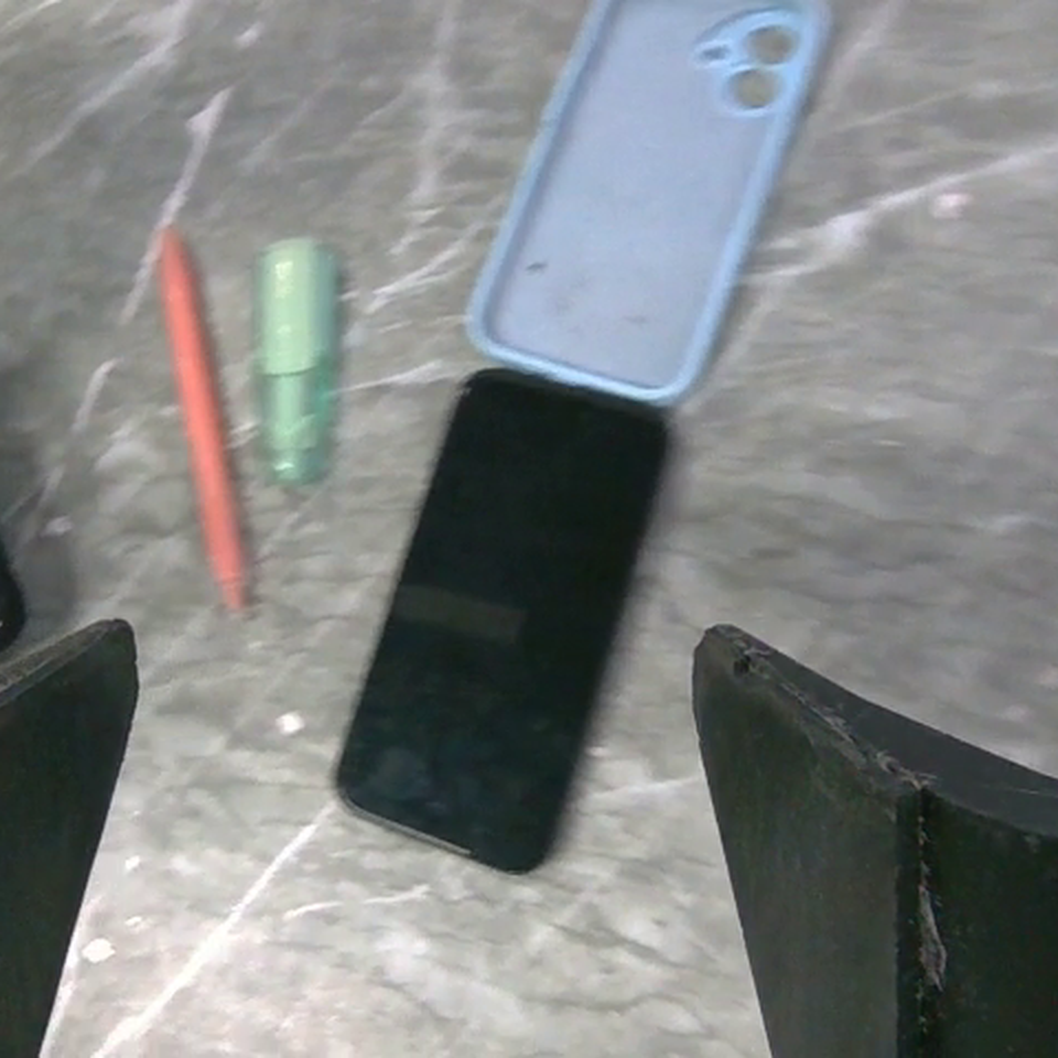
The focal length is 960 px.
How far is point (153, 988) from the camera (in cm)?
29.8
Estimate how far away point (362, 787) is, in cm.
29.2
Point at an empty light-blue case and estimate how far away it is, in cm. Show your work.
Location: (644, 188)
Opposite edges: (538, 134), (761, 217)
Span in the image = sqrt((761 - 538)^2 + (217 - 134)^2) = 238 px
Real span ≈ 8.0 cm
Distance from the camera = focal length * real span / span in the image = 960 * 8.0 / 238 = 32.3 cm
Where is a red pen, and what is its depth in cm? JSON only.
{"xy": [203, 419], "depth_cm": 32.5}
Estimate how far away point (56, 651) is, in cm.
12.6
